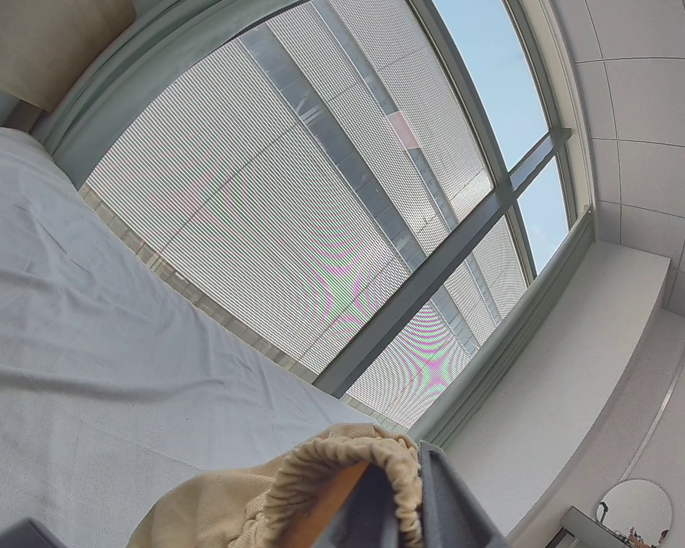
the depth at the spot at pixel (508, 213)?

161.3 centimeters

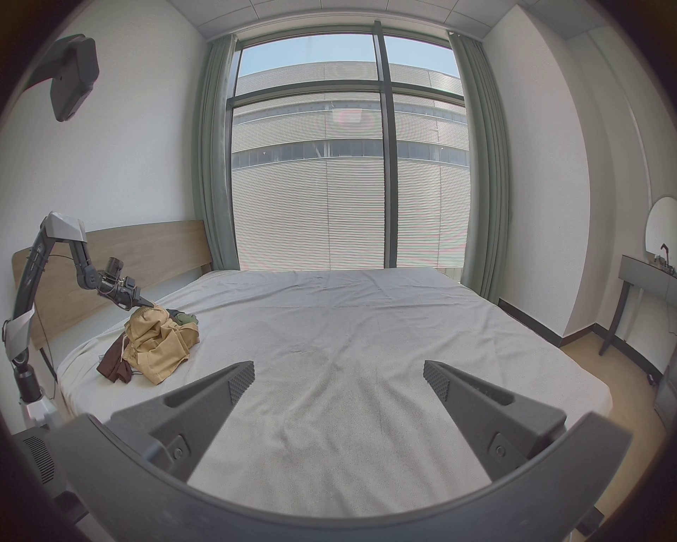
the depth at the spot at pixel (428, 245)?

146.8 centimeters

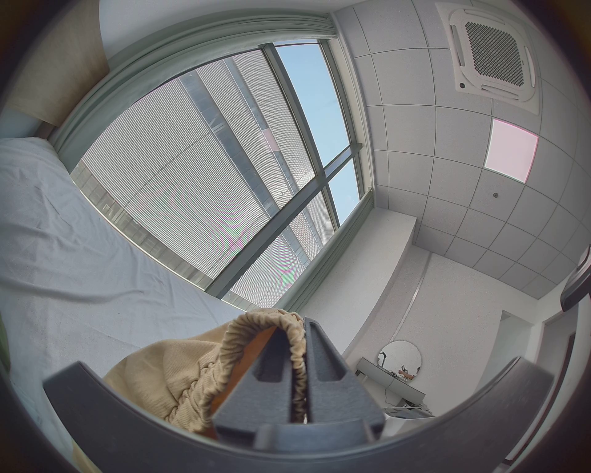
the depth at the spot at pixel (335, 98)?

159.7 centimeters

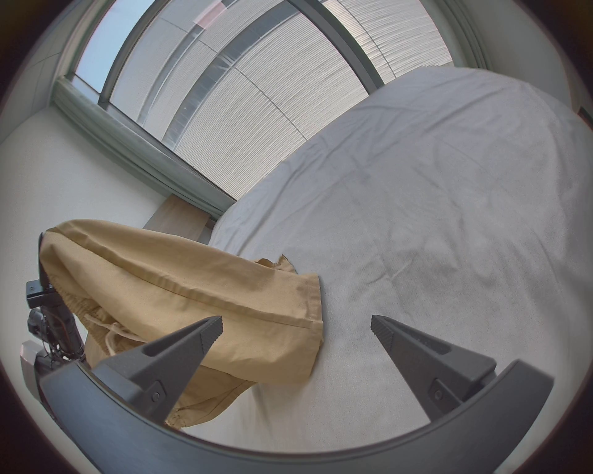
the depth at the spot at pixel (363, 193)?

34.7 centimeters

